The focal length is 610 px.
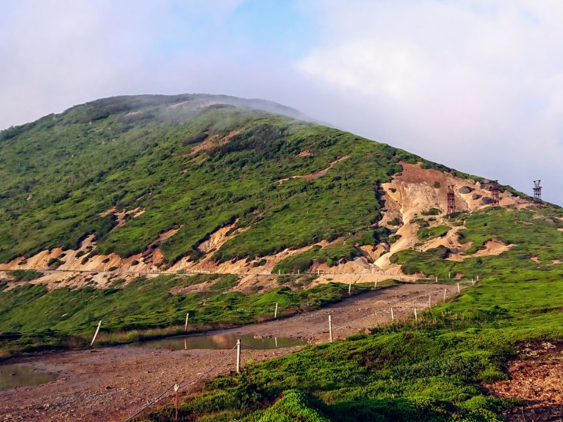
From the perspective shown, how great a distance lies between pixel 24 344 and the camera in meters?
37.9

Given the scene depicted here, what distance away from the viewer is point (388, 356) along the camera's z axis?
28345mm

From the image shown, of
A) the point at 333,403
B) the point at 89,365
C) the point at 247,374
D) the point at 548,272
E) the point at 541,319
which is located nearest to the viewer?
the point at 333,403

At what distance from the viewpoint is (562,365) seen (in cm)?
2542

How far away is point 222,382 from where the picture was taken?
23.6 meters

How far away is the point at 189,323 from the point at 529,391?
33178 millimetres

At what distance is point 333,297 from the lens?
64.4 meters

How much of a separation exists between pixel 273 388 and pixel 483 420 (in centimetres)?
777

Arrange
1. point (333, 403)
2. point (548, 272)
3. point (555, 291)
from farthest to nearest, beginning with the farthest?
point (548, 272), point (555, 291), point (333, 403)

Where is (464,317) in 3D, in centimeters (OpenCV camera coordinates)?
(1169, 688, 4056)

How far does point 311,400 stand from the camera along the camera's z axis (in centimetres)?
1662

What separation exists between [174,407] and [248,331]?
2820 cm

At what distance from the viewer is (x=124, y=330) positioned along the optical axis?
47012mm

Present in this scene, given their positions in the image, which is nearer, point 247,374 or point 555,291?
point 247,374

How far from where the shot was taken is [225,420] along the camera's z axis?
18.5 metres

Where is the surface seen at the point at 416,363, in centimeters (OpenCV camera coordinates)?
(569, 651, 2673)

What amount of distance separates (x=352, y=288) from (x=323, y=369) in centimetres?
4548

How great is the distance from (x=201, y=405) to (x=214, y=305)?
51.5 m

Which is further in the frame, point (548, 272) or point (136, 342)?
point (548, 272)

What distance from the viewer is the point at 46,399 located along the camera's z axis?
2383cm

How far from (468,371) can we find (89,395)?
1507cm

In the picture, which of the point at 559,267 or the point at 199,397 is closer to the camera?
the point at 199,397

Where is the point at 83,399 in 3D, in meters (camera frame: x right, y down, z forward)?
(-7.77, 7.37, 23.84)
